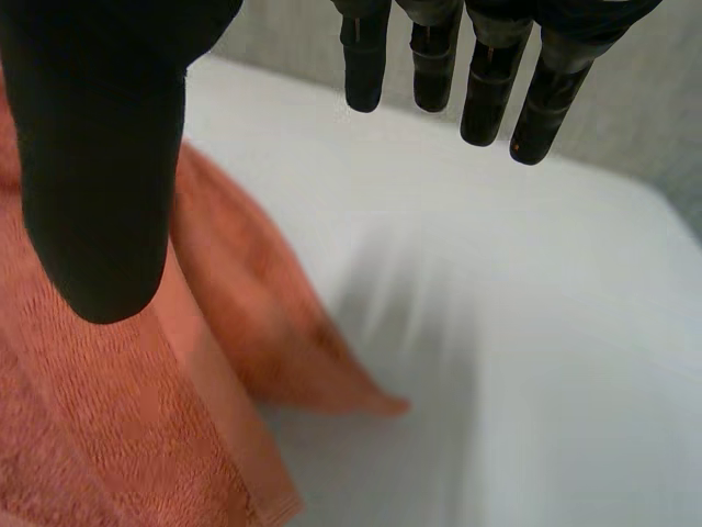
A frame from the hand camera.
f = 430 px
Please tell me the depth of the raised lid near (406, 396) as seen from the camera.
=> Raised lid not visible
How far away does the table near (527, 329) sit from the point where this was shot?
=> 29.5 centimetres
Point (536, 335) is how far from point (310, 451)?
=> 17.6 centimetres
